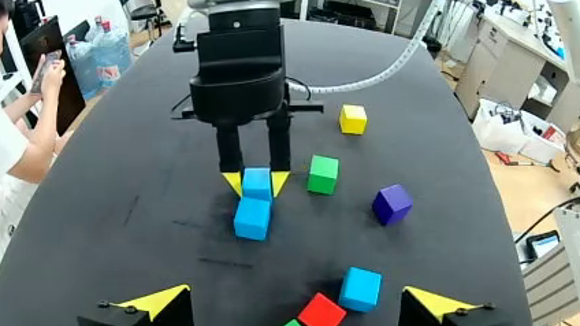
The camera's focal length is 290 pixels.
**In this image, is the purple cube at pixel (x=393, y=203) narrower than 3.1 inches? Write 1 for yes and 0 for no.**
1

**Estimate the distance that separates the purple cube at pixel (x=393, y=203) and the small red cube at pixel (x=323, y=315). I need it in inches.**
around 5.6 inches

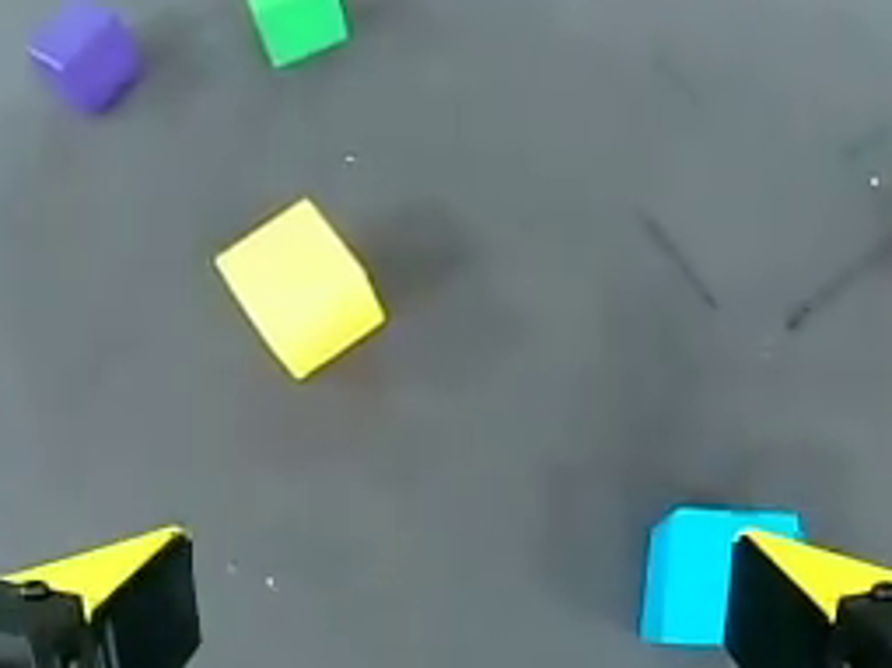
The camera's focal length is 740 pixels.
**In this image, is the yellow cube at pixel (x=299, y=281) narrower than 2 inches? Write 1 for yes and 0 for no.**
1

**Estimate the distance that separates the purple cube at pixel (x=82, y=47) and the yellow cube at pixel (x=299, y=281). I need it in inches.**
around 5.6 inches

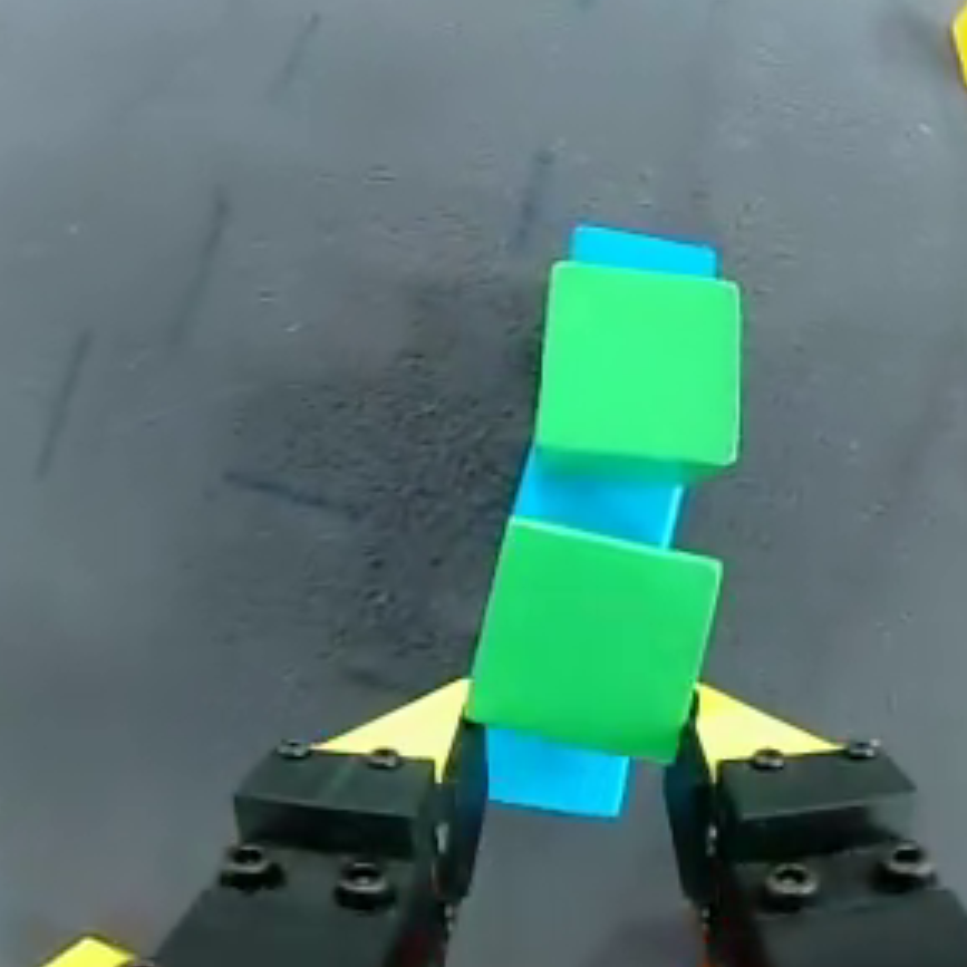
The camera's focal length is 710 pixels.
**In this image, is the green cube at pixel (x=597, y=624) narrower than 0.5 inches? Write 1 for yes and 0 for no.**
0

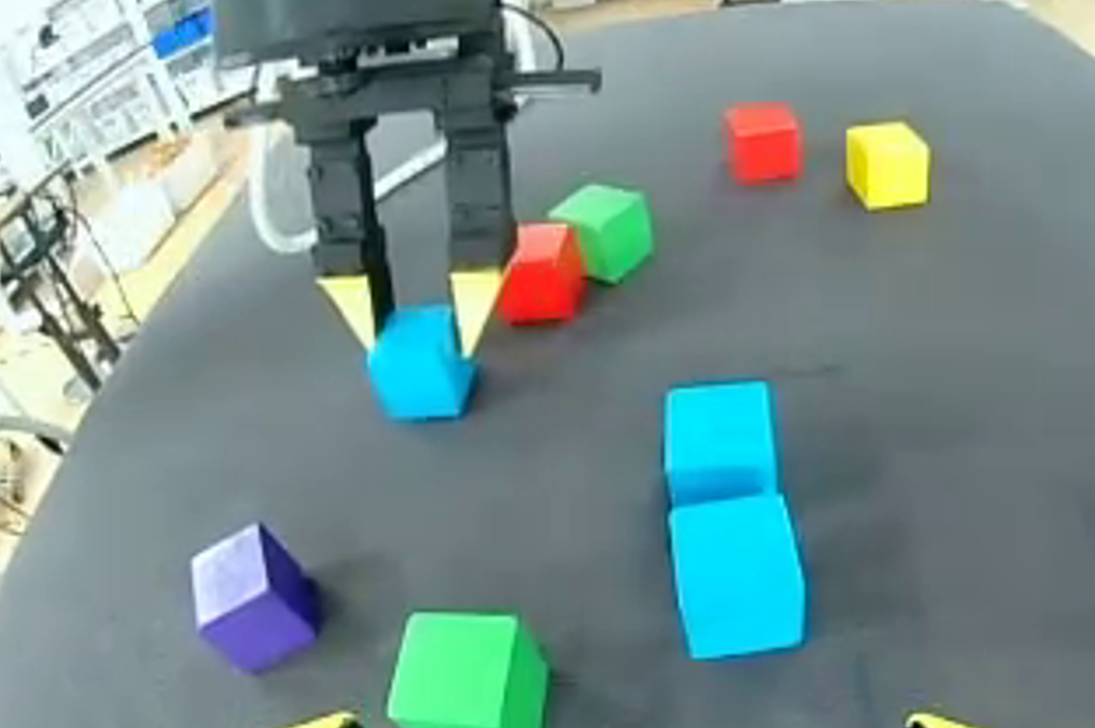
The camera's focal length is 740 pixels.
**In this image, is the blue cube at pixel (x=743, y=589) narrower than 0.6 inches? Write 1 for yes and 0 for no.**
0

